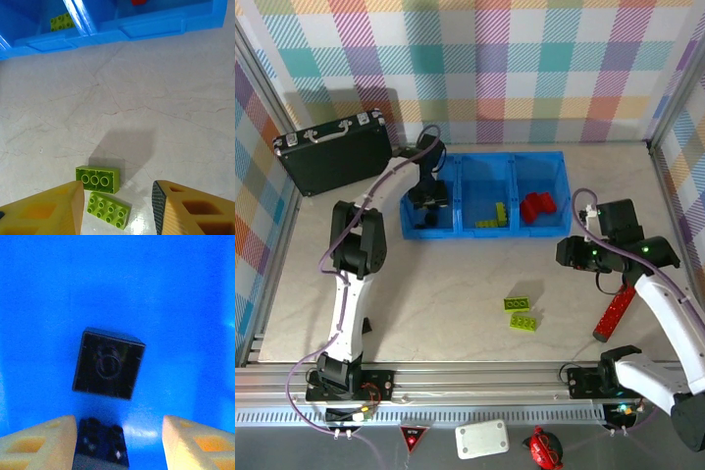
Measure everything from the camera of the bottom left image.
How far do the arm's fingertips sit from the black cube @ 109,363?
3.1 centimeters

